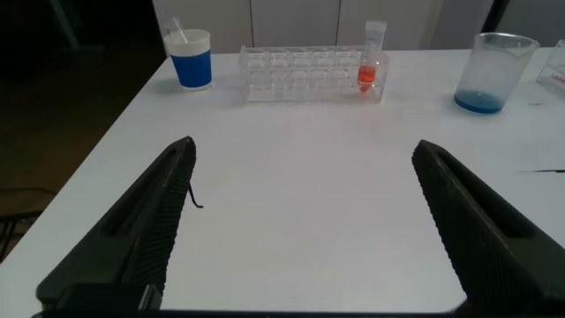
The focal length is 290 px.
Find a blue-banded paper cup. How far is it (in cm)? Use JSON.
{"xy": [189, 52], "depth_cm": 47.9}
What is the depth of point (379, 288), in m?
0.248
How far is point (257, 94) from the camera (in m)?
0.483
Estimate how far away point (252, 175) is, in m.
0.357
